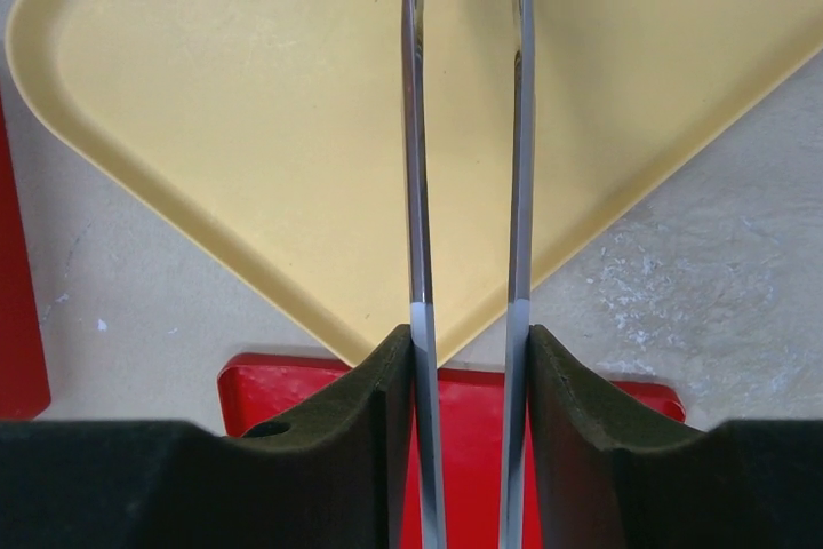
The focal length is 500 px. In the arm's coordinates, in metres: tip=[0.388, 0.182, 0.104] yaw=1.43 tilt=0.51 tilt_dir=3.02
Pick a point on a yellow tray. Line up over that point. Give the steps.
Yellow tray: at (223, 100)
Going straight down, the gripper lands at: (475, 243)
Gap right in the picture ~ -0.105 m
Gap up in the picture ~ 0.064 m
Picture right, in the arm's axes = (cos(yaw), sin(yaw)) = (cos(1.43), sin(1.43)) = (0.140, 0.990)
Picture up, in the arm's axes = (-sin(yaw), cos(yaw)) = (-0.990, 0.140)
Move = gap right * picture right + gap up * picture up = -0.105 * (0.140, 0.990) + 0.064 * (-0.990, 0.140) = (-0.078, -0.095) m
New position = tip + move = (0.388, 0.182) + (-0.078, -0.095) = (0.310, 0.087) m
Length of the move = sqrt((-0.078)**2 + (-0.095)**2) = 0.123 m
Lined up before the move (within 0.02 m)? 0.123 >= 0.02, so no
